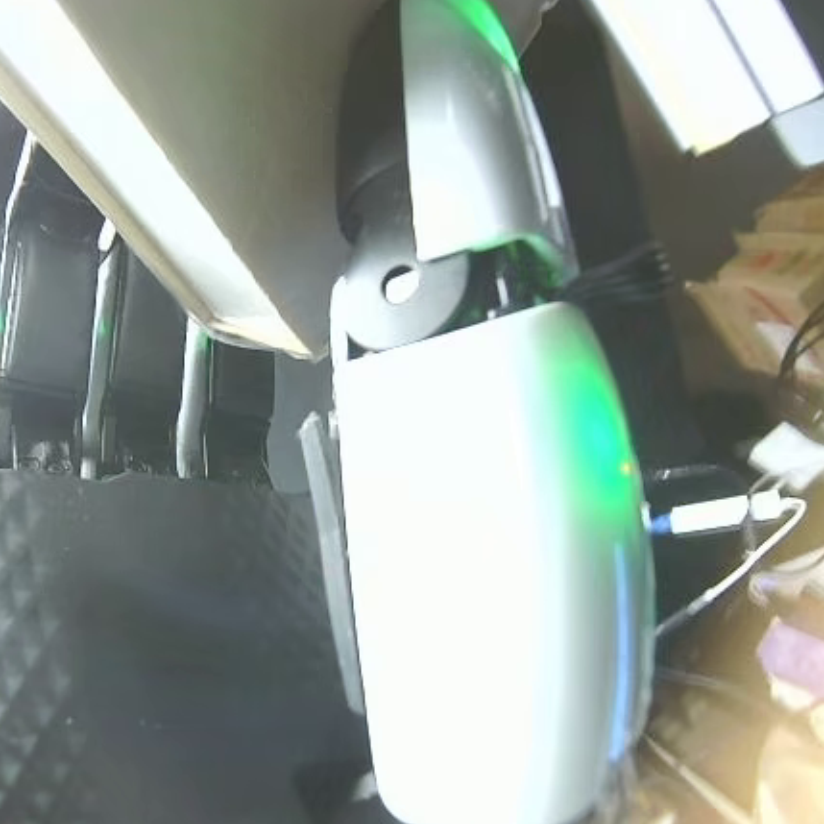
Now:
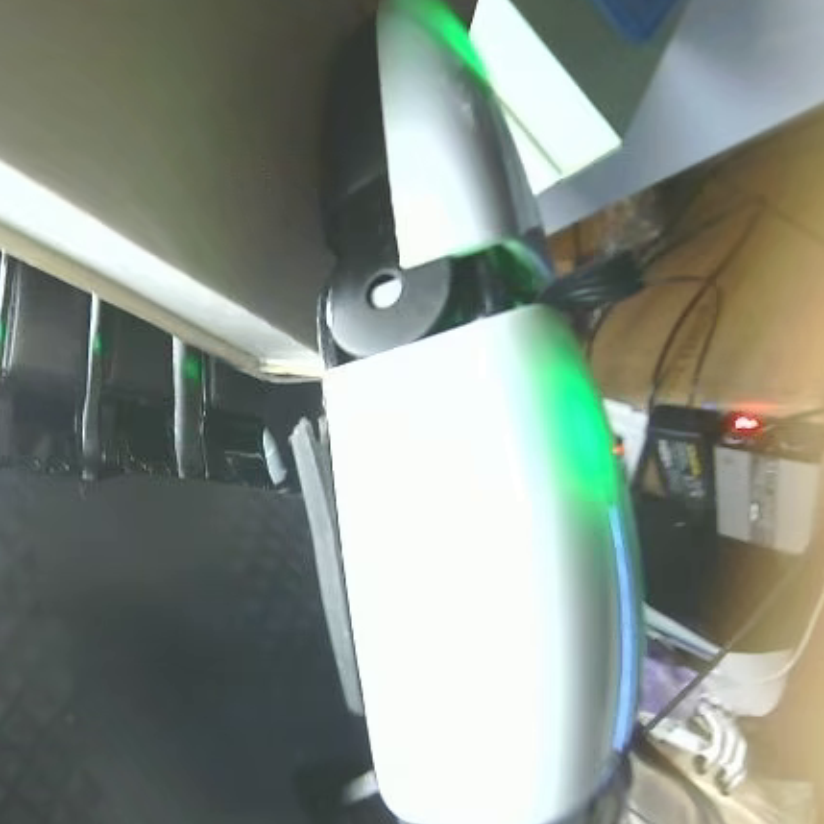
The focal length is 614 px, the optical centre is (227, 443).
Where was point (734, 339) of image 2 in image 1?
out of view
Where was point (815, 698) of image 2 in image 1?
out of view
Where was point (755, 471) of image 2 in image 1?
out of view
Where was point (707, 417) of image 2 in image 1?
out of view
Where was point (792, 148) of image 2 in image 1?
out of view
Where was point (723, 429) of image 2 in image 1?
out of view
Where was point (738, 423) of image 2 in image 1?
out of view
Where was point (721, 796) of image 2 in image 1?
out of view
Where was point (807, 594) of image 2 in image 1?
out of view
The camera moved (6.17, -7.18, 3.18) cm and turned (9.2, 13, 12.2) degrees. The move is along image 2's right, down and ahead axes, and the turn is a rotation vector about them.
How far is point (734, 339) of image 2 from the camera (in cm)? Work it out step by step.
In image 1: out of view, so can't triangulate
Depth ~ 65.4 cm
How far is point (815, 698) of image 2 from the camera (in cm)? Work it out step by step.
In image 1: out of view, so can't triangulate
Depth ~ 84.7 cm
